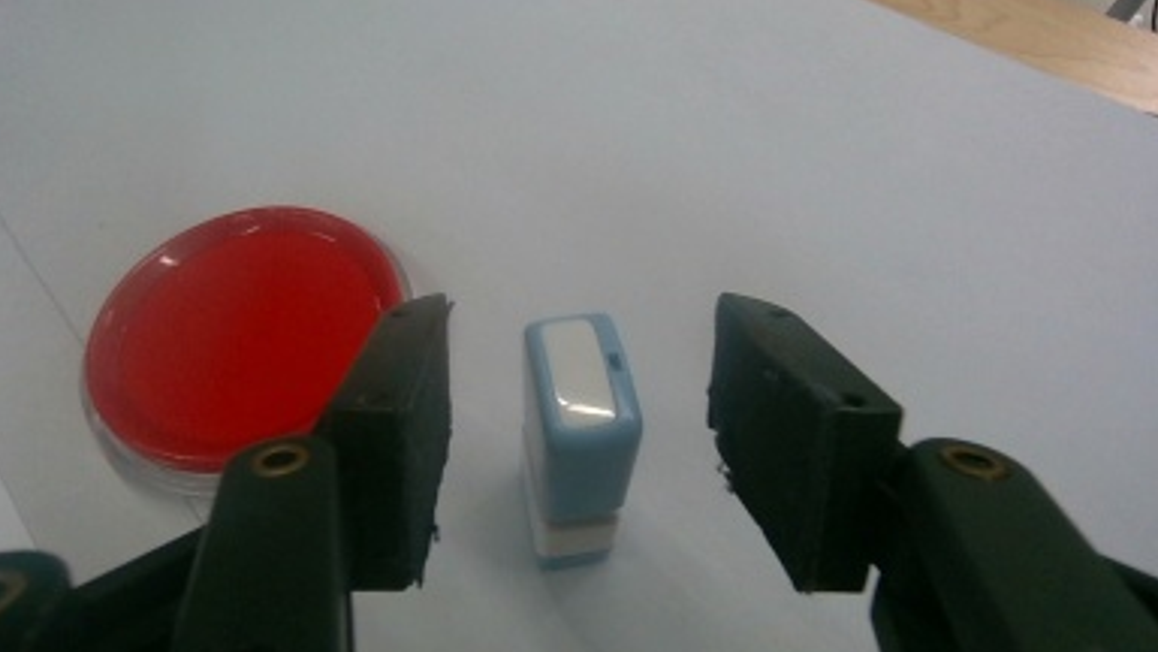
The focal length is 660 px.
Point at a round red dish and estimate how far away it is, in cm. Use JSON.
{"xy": [239, 318], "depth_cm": 16.3}
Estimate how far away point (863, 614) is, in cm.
13.3
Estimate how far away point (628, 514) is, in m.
0.146
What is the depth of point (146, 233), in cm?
19.8
